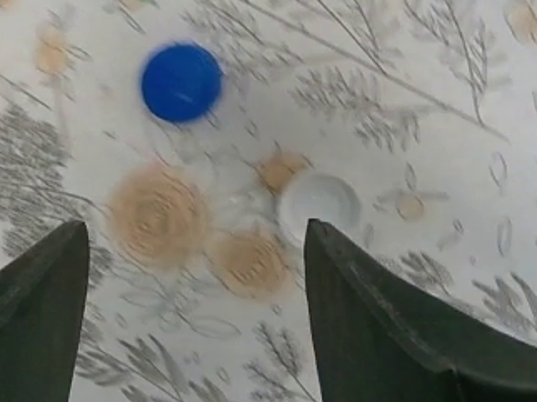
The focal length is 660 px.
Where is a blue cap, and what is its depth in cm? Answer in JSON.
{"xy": [180, 74], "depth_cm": 24.1}
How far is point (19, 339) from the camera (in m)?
0.095
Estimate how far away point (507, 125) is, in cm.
23.1
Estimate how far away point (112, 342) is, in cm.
27.6
